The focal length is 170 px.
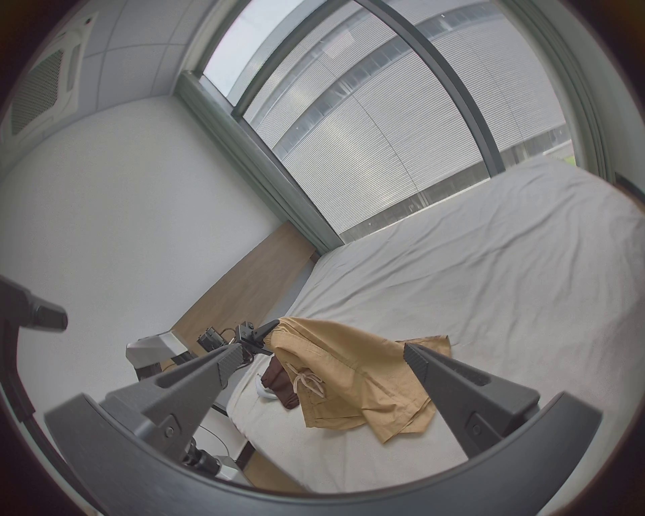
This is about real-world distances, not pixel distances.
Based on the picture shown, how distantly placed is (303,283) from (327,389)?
1.063 m

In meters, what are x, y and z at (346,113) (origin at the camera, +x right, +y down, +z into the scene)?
(0.177, -1.050, 1.031)

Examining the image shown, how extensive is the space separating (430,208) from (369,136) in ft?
2.192

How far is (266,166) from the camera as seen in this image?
51.98 inches

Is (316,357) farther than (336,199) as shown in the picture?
No

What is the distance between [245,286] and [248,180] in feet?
3.296

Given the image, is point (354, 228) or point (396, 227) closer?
point (396, 227)

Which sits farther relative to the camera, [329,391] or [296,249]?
[296,249]

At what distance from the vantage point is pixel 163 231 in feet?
2.870

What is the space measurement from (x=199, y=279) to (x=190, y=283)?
0.199 feet

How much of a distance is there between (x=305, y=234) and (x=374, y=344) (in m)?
1.313

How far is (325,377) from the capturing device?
0.361 m

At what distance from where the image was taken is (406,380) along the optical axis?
1.207 ft

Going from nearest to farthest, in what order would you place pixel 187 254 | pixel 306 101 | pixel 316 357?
1. pixel 316 357
2. pixel 187 254
3. pixel 306 101

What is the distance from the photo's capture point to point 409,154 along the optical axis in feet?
3.415

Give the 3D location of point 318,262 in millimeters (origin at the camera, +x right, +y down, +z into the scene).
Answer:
(-30, 36, 1603)

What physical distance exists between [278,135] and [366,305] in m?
1.527

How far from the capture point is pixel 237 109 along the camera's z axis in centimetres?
122.0

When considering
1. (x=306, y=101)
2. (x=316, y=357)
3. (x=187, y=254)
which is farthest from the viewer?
(x=306, y=101)

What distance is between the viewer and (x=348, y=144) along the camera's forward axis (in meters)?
1.166

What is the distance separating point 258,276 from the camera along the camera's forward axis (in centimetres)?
120.3

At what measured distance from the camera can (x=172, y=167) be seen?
1.010 m

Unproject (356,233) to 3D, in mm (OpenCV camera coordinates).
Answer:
(315, -232, 1569)
